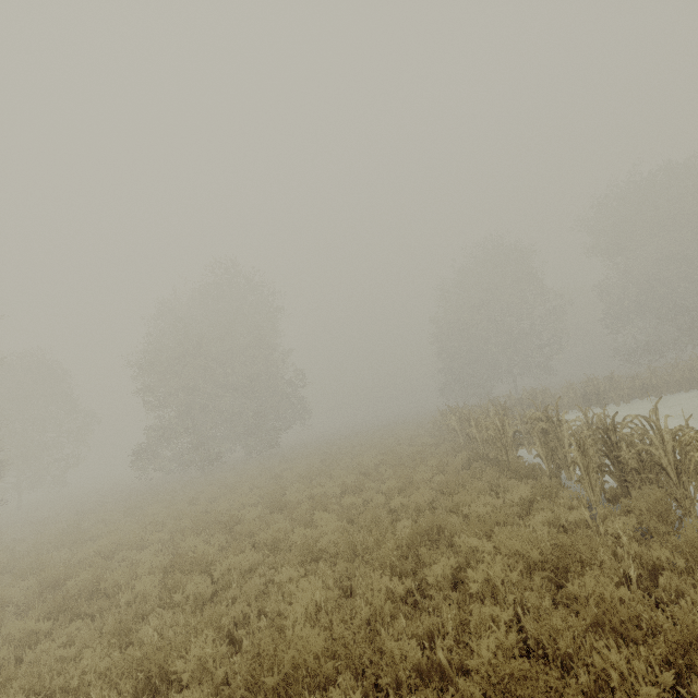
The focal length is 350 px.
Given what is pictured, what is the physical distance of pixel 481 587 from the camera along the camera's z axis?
4.32 m

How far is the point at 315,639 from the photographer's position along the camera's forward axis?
12.6ft

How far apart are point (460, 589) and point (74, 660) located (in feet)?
18.9

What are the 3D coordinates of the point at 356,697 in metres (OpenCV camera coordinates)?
(0.06, 3.14, 3.14)

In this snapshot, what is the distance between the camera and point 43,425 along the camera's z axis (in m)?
30.7

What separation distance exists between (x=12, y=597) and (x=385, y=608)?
9.22m

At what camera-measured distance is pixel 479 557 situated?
517cm

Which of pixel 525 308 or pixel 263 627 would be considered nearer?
pixel 263 627

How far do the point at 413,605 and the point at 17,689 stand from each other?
4.75 m

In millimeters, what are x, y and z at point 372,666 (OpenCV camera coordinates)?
(237, 3210, 3523)

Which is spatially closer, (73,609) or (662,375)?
(73,609)

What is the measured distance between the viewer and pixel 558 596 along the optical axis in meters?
4.04

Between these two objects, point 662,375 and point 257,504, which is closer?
point 257,504

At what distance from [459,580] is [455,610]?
139cm

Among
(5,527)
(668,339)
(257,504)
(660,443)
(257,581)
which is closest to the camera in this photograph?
(257,581)

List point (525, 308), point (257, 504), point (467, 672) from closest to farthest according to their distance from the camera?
point (467, 672)
point (257, 504)
point (525, 308)

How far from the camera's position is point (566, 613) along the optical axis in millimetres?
3605

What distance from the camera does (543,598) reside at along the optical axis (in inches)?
163

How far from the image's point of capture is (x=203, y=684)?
12.6ft
